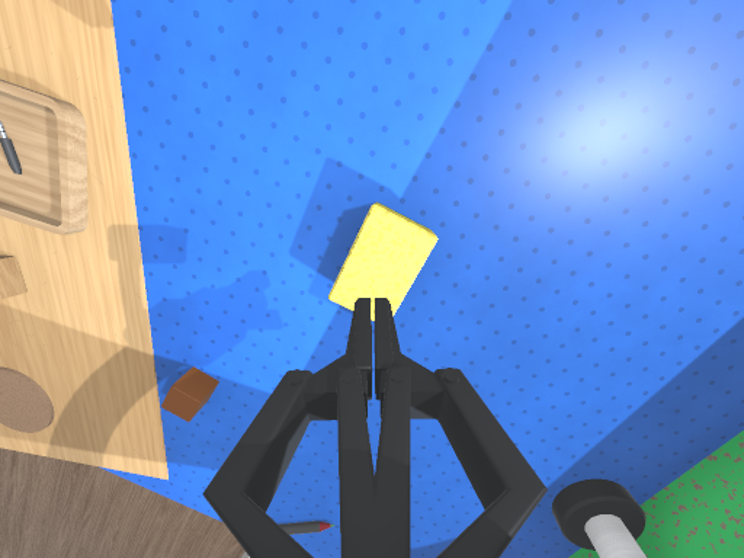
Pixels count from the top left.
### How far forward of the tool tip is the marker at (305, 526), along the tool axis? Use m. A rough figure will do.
0.04

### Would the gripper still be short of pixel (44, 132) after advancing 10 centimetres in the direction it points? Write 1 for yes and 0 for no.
1

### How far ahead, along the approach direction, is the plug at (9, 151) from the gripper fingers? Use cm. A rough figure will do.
18

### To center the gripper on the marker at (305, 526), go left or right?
left

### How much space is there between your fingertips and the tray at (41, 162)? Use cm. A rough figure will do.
35

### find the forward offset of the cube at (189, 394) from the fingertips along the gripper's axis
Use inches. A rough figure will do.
3

